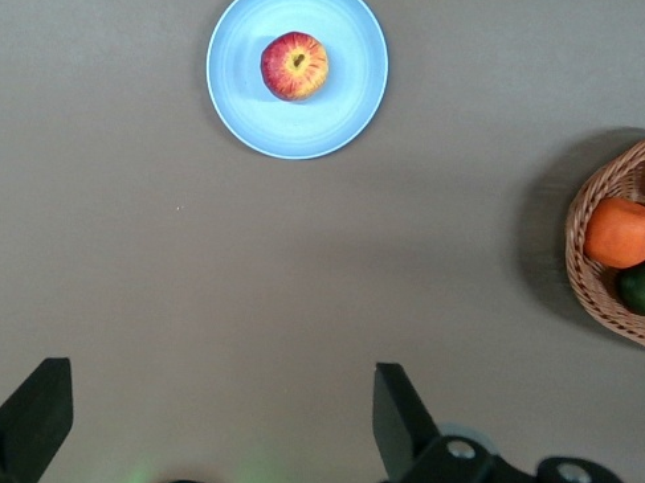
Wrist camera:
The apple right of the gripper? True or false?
True
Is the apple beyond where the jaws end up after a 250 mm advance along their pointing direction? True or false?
True
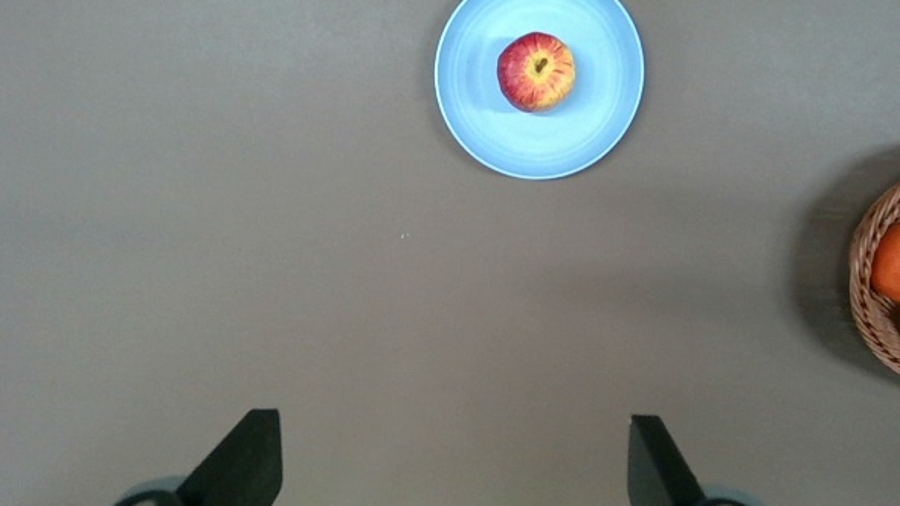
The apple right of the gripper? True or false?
True
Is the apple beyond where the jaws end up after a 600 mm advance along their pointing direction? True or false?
False
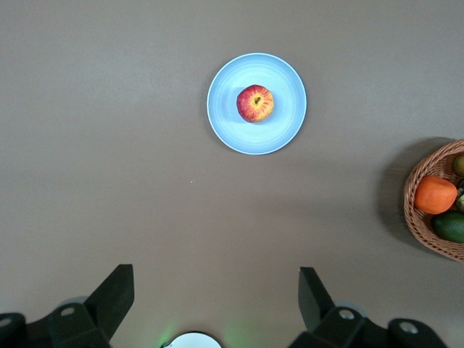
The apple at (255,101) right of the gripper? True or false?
True
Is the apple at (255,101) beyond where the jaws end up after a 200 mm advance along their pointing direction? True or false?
True
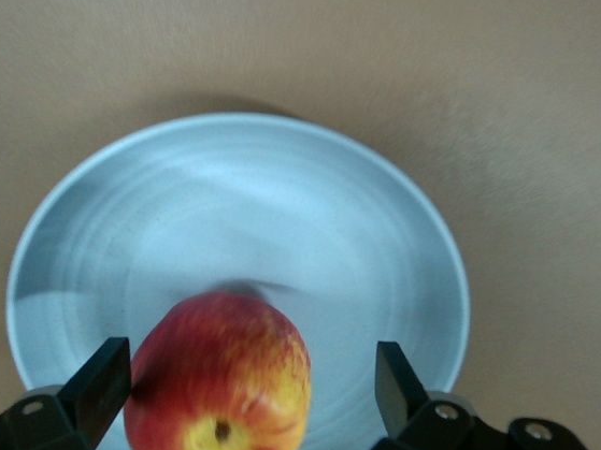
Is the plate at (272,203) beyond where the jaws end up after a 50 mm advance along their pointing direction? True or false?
False
